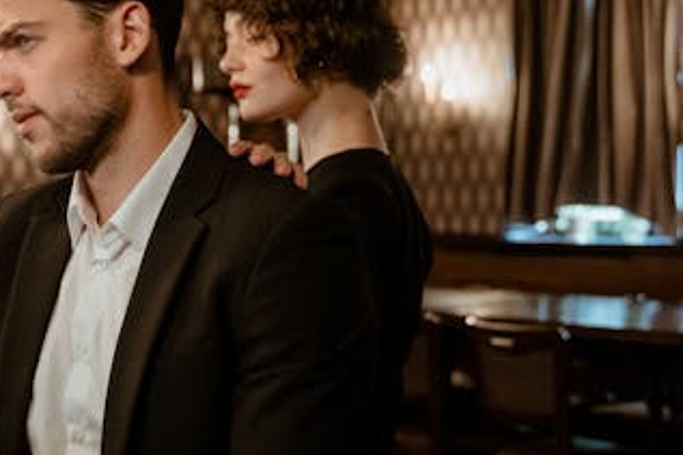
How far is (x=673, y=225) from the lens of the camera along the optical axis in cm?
845

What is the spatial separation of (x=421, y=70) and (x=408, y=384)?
4691 millimetres

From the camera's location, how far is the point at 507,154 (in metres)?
9.35

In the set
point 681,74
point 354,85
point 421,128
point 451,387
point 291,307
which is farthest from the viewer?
point 421,128

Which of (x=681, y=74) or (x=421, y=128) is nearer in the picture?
(x=681, y=74)

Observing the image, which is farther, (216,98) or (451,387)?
(216,98)

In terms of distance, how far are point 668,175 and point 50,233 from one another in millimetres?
6812

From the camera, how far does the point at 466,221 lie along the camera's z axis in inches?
382

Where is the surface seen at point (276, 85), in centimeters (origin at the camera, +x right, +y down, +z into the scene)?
(-11, -24, 267)

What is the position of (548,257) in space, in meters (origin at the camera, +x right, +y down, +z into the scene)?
(1.15, 0.17, 9.07)

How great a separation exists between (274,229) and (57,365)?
34 centimetres

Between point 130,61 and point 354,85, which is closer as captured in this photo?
point 130,61

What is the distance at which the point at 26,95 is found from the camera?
182 cm

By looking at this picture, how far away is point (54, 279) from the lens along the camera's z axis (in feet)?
6.33

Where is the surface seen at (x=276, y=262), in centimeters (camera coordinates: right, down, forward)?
(-7, 4, 172)

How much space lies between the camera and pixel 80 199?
1925mm

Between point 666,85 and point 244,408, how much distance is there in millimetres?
7083

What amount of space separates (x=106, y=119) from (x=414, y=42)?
27.2 ft

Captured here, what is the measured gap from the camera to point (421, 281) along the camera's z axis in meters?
2.50

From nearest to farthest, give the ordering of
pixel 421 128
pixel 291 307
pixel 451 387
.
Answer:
pixel 291 307 < pixel 451 387 < pixel 421 128

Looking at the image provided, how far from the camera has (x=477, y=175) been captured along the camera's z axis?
9.64 m

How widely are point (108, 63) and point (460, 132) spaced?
7.98 meters

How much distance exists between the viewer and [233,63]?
269cm
